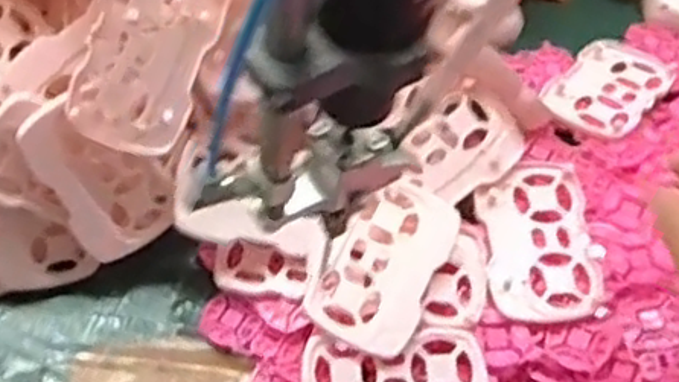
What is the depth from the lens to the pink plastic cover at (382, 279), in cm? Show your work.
Edge pixels: (418, 186), (341, 341)
Actual size across the view ~ 8.5 cm
Apparent size = sqrt((418 - 341)**2 + (341 - 186)**2) = 173 px
Focal length ~ 910 px
Distance from the camera = focal length * actual size / apparent size = 910 * 8.5 / 173 = 44.7 cm
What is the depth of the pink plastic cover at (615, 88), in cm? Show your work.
Edge pixels: (642, 51), (570, 127)
Actual size across the view ~ 6.2 cm
Apparent size = sqrt((642 - 570)**2 + (127 - 51)**2) = 105 px
Distance from the camera = focal length * actual size / apparent size = 910 * 6.2 / 105 = 53.7 cm
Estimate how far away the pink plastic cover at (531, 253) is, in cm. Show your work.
Edge pixels: (538, 162), (538, 323)
Actual size across the view ~ 8.2 cm
Apparent size = 323 - 162 = 161 px
Distance from the camera = focal length * actual size / apparent size = 910 * 8.2 / 161 = 46.3 cm
